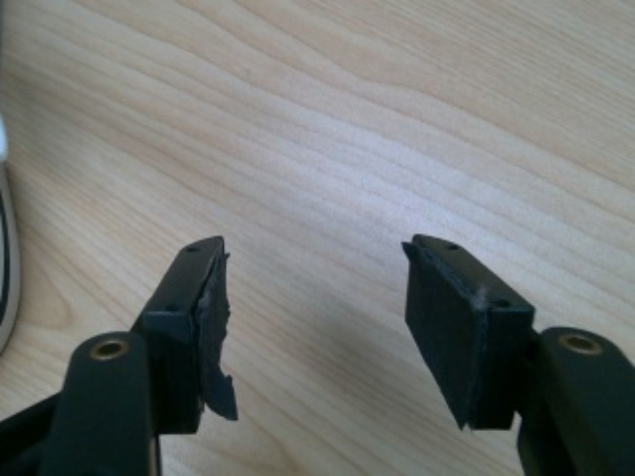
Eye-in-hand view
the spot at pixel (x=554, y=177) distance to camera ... 0.152 meters
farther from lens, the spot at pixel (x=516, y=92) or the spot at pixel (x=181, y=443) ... the spot at pixel (x=516, y=92)
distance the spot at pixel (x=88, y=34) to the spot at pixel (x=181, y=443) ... 0.146 meters
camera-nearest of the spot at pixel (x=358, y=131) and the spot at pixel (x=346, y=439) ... the spot at pixel (x=346, y=439)
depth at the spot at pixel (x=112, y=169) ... 0.140 meters
